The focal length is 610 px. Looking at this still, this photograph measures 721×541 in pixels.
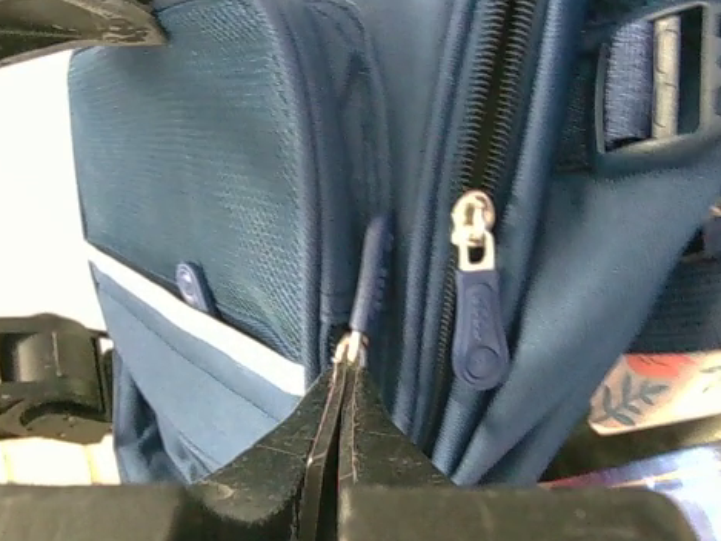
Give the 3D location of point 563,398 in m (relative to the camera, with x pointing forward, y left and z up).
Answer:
(0.145, -0.050, -0.031)

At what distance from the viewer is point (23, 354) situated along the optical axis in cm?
42.1

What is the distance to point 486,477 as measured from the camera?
15.4 cm

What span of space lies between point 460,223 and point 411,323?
0.091 feet

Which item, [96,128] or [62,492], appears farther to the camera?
[96,128]

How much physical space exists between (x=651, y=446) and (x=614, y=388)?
0.063 ft

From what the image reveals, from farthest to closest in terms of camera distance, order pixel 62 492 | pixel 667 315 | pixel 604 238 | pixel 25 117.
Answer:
pixel 25 117 > pixel 667 315 > pixel 604 238 > pixel 62 492

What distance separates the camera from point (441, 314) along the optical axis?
142 millimetres

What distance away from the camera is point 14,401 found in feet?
1.307

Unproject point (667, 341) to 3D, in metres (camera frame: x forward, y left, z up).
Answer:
(0.163, -0.084, -0.020)

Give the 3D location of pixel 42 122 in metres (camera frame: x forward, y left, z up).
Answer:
(0.629, 0.326, 0.152)

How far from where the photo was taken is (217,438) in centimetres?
21.8

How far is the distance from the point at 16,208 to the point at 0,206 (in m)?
0.014

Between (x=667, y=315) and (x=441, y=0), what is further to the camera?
(x=667, y=315)

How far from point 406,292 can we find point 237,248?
0.195ft

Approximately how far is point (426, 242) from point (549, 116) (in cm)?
3.9

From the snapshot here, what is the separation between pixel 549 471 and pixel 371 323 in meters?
0.090

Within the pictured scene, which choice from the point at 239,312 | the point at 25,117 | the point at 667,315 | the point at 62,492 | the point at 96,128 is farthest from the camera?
the point at 25,117

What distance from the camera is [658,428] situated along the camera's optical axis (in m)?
0.168

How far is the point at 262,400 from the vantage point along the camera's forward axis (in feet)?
0.604

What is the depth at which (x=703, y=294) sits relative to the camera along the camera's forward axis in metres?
0.153

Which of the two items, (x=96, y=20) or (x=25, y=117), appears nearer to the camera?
(x=96, y=20)

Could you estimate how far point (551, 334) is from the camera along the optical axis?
5.45 inches
